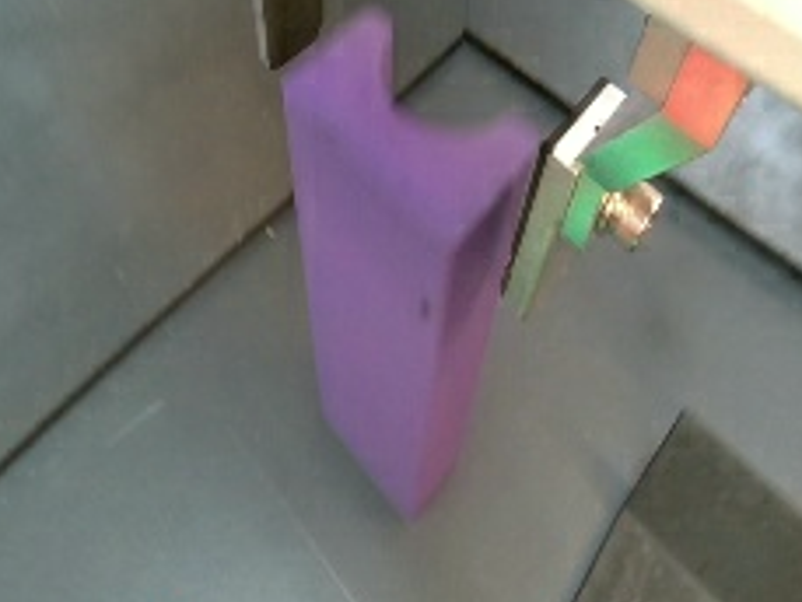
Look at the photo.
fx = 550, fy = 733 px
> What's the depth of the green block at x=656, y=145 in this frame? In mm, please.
98 millimetres.
